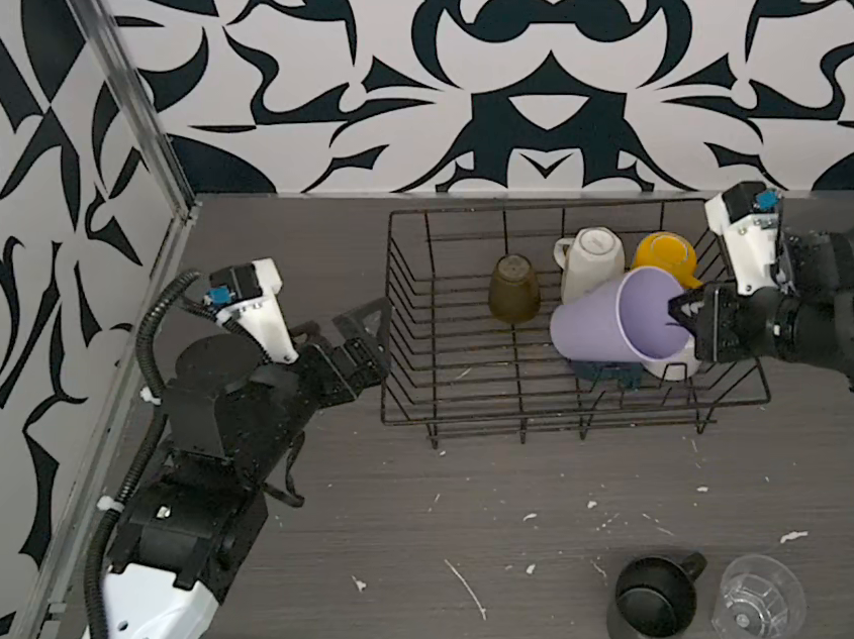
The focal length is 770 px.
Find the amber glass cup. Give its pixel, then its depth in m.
(514, 291), 1.019 m
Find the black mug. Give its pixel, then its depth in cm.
(654, 599), 83.3 cm
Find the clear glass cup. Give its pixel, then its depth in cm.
(761, 604), 83.2 cm
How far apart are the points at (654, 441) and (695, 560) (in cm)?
18.9
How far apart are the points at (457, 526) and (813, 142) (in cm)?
79.4
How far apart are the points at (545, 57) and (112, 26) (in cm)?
58.9
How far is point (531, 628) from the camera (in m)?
0.82
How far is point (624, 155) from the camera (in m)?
1.23
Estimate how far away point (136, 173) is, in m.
1.17
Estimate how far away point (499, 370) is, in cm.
101.2
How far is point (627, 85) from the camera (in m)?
1.13
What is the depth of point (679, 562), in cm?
78.1
